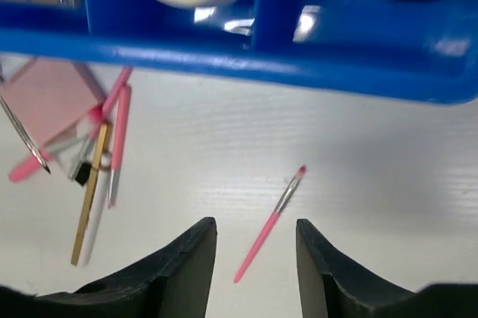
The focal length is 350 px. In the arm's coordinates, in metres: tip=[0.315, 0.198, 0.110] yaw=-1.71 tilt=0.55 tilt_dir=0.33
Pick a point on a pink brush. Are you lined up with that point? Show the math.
Pink brush: at (294, 184)
Spot straight below the gripper: (298, 159)
Gap right in the picture ≈ -0.001 m
Gap up in the picture ≈ -0.018 m
Picture right, in the arm's axes = (cos(yaw), sin(yaw)) = (cos(-1.71), sin(-1.71)) = (-0.139, -0.990)
Picture up, in the arm's axes = (-sin(yaw), cos(yaw)) = (0.990, -0.139)
Move = gap right × picture right + gap up × picture up = -0.001 × (-0.139, -0.990) + (-0.018) × (0.990, -0.139) = (-0.018, 0.003) m
Goal = tip + move = (0.315, 0.198) + (-0.018, 0.003) = (0.297, 0.201) m
Distance to move = √((-0.018)² + 0.003²) = 0.018 m
Lined up (within 0.02 m)? 0.018 < 0.02, so yes
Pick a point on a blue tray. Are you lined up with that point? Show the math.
Blue tray: at (306, 30)
Spot straight below the gripper: (298, 159)
Gap right in the picture ≈ 0.004 m
Gap up in the picture ≈ 0.080 m
Picture right, in the arm's axes = (cos(yaw), sin(yaw)) = (cos(-1.71), sin(-1.71)) = (-0.139, -0.990)
Picture up, in the arm's axes = (-sin(yaw), cos(yaw)) = (0.990, -0.139)
Move = gap right × picture right + gap up × picture up = 0.004 × (-0.139, -0.990) + 0.080 × (0.990, -0.139) = (0.079, -0.015) m
Goal = tip + move = (0.315, 0.198) + (0.079, -0.015) = (0.394, 0.183) m
Distance to move = √(0.079² + (-0.015)²) = 0.080 m
Lined up (within 0.02 m)? 0.080 ≥ 0.02, so no
